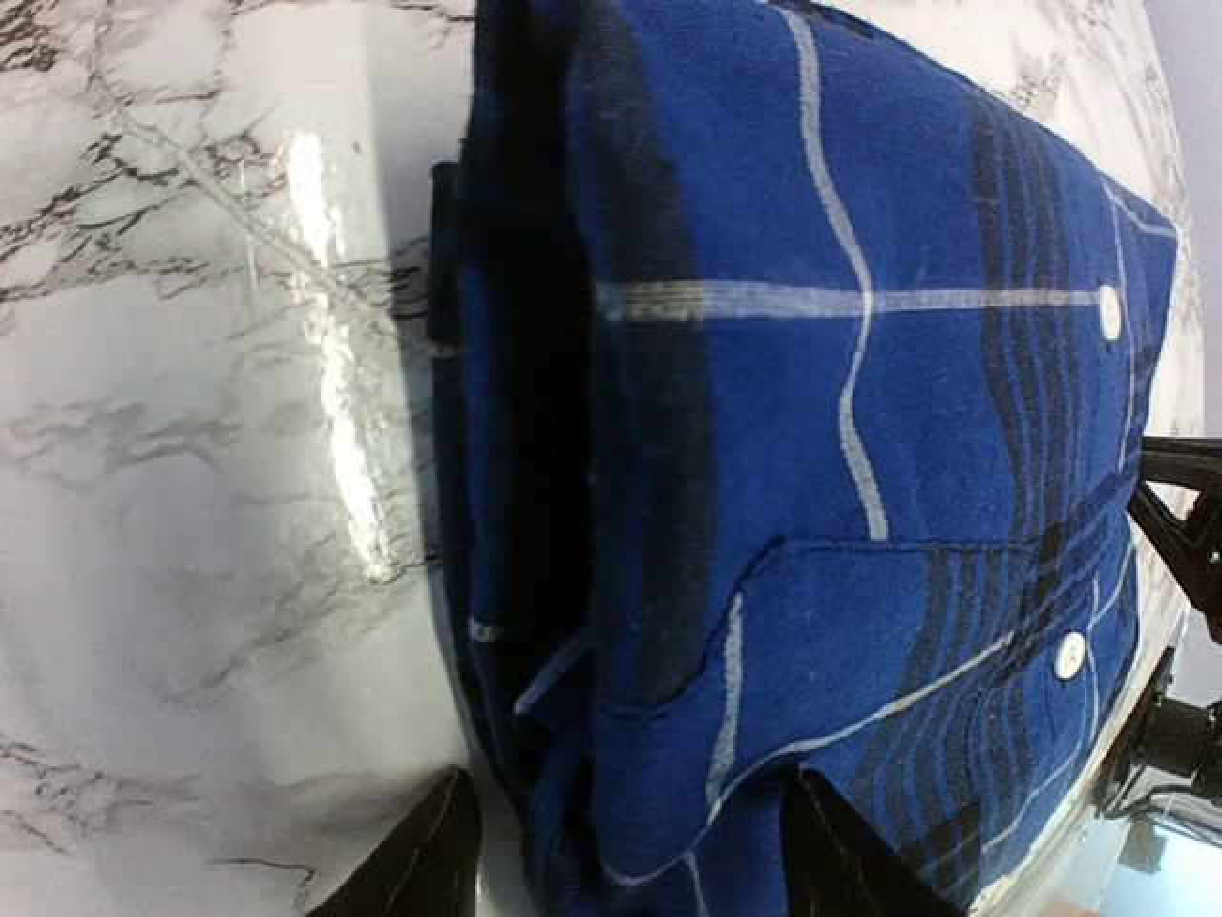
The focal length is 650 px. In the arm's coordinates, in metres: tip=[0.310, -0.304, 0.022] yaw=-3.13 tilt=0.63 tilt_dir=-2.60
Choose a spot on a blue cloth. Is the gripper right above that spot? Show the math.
Blue cloth: at (812, 323)
Where the gripper would land: (629, 806)
Error right in the picture ≈ 0.012 m
Error up in the picture ≈ 0.072 m
Picture right, in the arm's axes = (cos(yaw), sin(yaw)) = (cos(-3.13), sin(-3.13)) = (-1.000, -0.012)
Picture up, in the arm's axes = (-sin(yaw), cos(yaw)) = (0.012, -1.000)
Move = error right × picture right + error up × picture up = 0.012 × (-1.000, -0.012) + 0.072 × (0.012, -1.000) = (-0.011, -0.072) m
Target = tip + move = (0.310, -0.304) + (-0.011, -0.072) = (0.299, -0.376) m
Distance to move = √((-0.011)² + (-0.072)²) = 0.073 m
Lined up (within 0.02 m)? 0.073 ≥ 0.02, so no
